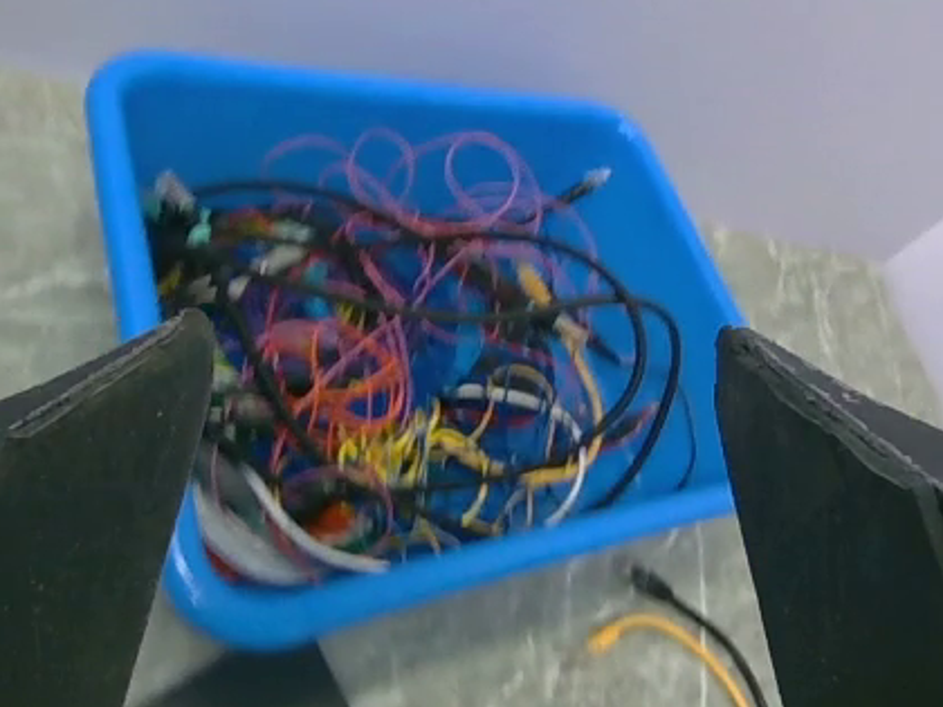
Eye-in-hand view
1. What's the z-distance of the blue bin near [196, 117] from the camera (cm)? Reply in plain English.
Somewhere near 50.3 centimetres.
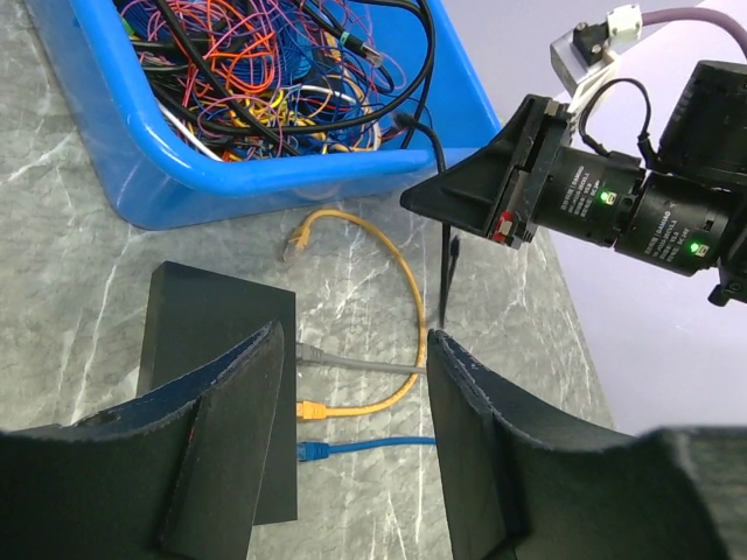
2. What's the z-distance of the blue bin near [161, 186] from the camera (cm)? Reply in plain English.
Somewhere near 25.0 centimetres.
